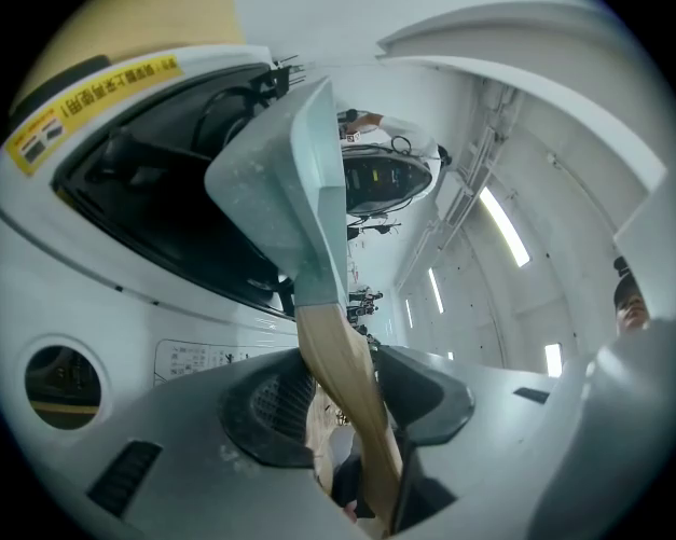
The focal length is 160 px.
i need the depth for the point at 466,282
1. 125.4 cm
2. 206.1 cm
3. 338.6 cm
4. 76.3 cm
3.
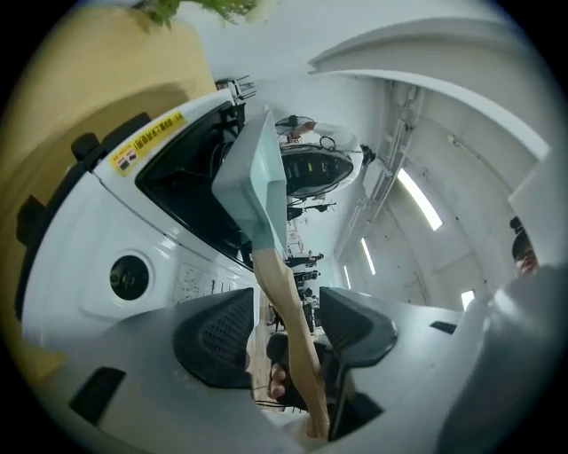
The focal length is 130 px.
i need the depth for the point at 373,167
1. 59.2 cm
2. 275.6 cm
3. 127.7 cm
2.
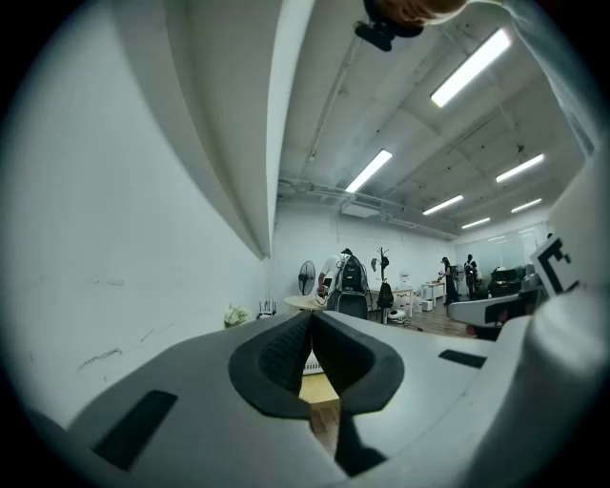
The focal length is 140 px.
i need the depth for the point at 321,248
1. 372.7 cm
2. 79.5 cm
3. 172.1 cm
1.
